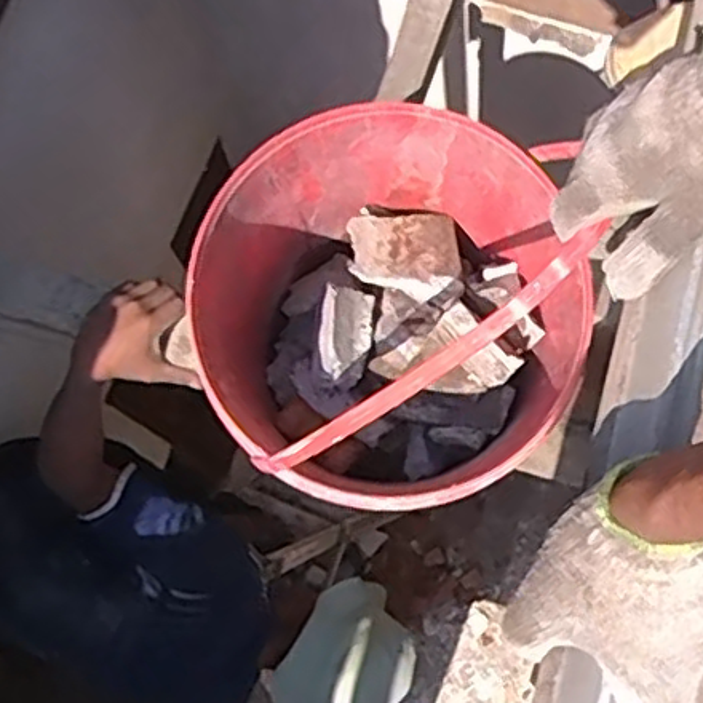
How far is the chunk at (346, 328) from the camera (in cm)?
81.3
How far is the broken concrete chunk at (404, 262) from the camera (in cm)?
87.1
